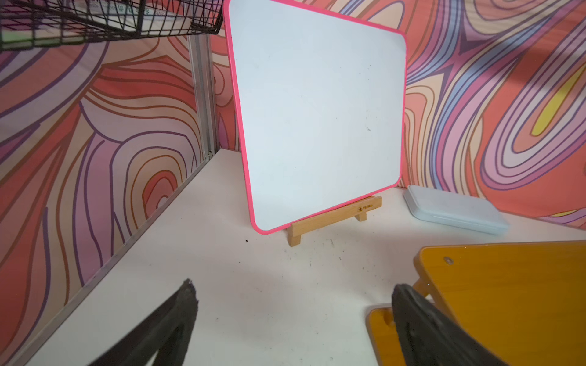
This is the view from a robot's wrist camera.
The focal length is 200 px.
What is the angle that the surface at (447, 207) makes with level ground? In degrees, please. 1
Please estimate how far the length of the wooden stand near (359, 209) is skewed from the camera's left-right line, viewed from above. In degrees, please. 24
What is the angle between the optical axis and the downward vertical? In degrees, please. 52
